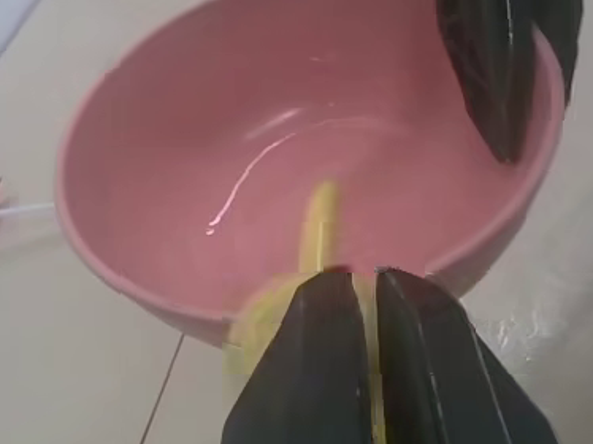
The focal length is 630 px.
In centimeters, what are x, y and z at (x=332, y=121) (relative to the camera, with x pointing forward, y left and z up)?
(21.4, -1.2, 3.4)

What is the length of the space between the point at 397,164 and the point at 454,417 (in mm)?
141

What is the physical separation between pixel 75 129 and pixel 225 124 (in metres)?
0.05

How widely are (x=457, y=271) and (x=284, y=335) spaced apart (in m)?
0.06

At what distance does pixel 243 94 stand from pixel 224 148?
19mm

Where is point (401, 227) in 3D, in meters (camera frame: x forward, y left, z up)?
(0.179, -0.030, -0.002)

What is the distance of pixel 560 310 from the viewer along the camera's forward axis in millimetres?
286

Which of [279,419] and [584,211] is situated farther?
[584,211]

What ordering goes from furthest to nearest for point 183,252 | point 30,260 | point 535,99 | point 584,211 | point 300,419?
point 30,260
point 584,211
point 183,252
point 535,99
point 300,419

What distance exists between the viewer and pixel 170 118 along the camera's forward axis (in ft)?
0.66

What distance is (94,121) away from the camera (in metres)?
0.18

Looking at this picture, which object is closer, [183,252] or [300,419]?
[300,419]

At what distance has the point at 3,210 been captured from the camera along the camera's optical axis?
18.19 inches

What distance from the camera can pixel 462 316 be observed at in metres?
0.07

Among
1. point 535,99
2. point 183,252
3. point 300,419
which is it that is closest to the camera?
point 300,419

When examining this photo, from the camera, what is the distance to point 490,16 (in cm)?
14.3

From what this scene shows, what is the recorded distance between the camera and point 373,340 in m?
0.09

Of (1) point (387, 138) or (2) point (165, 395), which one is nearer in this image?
(1) point (387, 138)

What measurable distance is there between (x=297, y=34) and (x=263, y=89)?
21mm

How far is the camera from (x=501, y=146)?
5.97 inches

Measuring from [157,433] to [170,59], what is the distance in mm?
194

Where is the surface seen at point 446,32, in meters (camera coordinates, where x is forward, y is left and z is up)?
(0.165, -0.039, 0.050)

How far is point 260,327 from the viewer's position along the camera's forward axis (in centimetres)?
11.4
